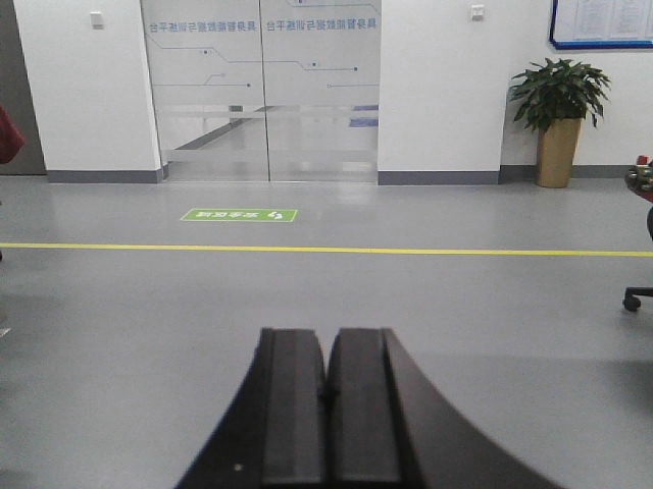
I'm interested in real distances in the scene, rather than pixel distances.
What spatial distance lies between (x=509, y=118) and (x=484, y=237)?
1618 millimetres

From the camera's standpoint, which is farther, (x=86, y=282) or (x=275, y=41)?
(x=275, y=41)

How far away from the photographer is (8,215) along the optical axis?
352.4 cm

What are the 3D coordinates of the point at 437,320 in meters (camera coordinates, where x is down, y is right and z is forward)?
(0.370, 0.443, 2.019)

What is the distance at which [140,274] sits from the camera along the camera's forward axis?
2505 mm

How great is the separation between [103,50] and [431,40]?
2582 millimetres

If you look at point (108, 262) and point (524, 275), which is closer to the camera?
point (524, 275)

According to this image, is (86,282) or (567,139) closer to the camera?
(86,282)

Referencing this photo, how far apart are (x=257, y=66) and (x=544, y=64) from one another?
2.290m

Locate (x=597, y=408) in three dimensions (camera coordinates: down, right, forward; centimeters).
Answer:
(53.9, 81.0, 151.5)

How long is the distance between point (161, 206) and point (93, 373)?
2.089 meters

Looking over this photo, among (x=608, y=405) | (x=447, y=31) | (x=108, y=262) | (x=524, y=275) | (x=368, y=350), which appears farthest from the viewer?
(x=447, y=31)

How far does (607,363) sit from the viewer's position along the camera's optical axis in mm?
1731

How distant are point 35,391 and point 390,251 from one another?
5.750 ft

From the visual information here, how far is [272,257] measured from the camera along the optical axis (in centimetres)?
268.6

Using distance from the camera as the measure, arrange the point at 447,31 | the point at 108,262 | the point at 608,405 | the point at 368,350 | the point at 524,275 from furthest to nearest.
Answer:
the point at 447,31 > the point at 108,262 > the point at 524,275 > the point at 608,405 > the point at 368,350

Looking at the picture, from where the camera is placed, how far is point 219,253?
108.82 inches

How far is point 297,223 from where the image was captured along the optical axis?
3230 mm

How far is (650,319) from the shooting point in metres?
2.008

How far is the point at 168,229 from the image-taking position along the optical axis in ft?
10.335

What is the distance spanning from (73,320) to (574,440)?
1869 mm

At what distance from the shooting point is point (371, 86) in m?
4.004

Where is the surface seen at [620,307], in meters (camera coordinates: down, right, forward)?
(0.327, 1.220, 2.100)
